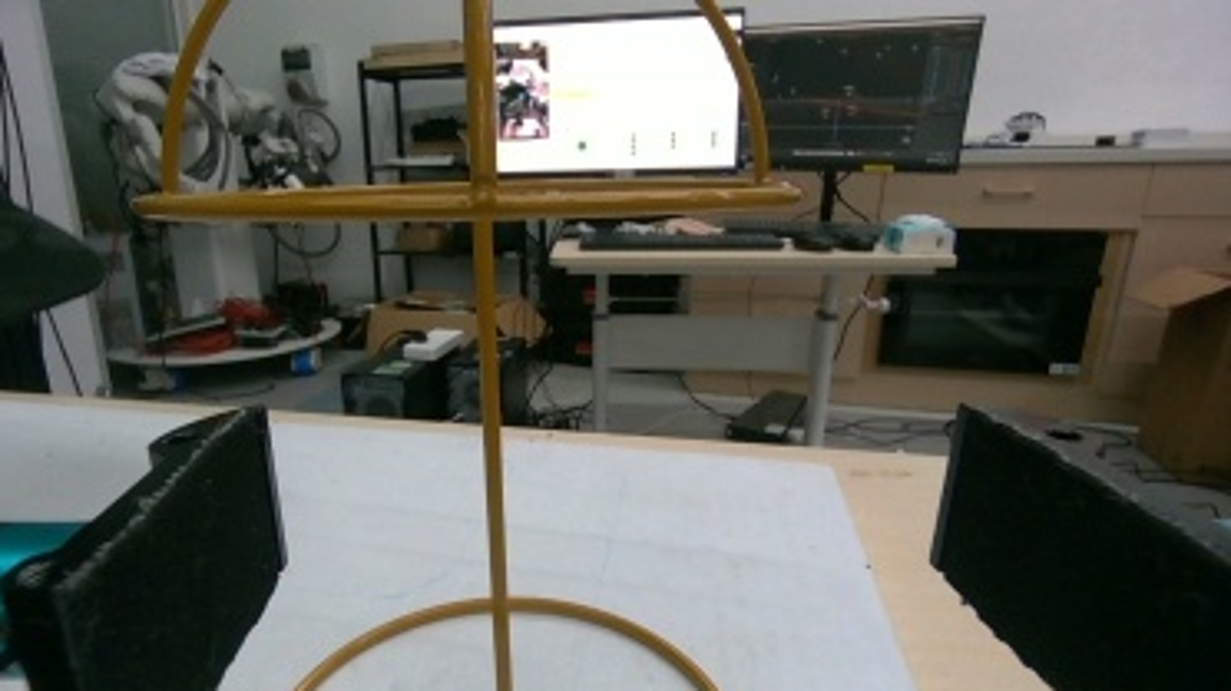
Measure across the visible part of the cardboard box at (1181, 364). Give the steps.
Real span ≈ 55.1 cm
Edge pixels: (1181, 269), (1181, 477)
Span in pixels = 477 − 269 = 208 px
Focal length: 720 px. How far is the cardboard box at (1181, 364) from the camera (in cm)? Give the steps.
Depth = focal length × real span ÷ span in pixels = 720 × 55.1 ÷ 208 = 190.7 cm
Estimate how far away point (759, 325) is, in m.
1.898
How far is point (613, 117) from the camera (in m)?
1.704
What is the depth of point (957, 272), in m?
2.301
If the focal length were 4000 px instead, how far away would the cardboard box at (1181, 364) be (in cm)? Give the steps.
Depth = focal length × real span ÷ span in pixels = 4000 × 55.1 ÷ 208 = 1059.6 cm
